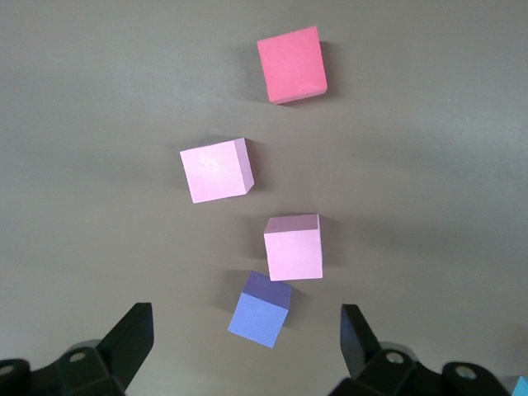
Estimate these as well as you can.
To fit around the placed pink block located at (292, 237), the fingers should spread 6.1 cm.
